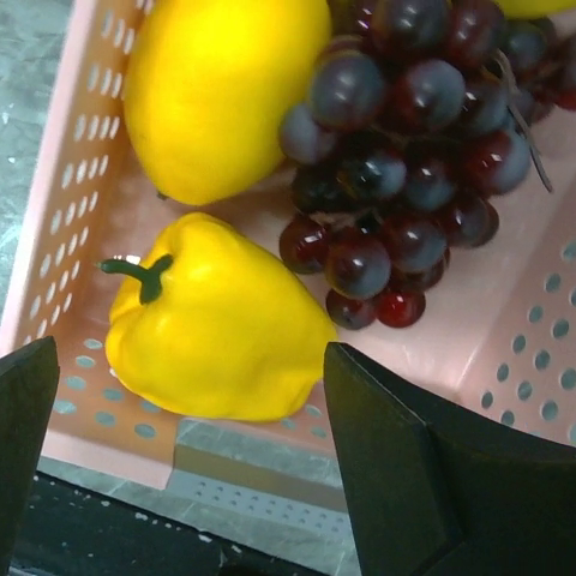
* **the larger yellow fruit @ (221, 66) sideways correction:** 0.9 centimeters to the right
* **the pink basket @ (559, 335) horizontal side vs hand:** right
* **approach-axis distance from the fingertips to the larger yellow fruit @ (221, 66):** 6.7 centimeters
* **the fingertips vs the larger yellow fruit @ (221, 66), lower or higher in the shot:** lower
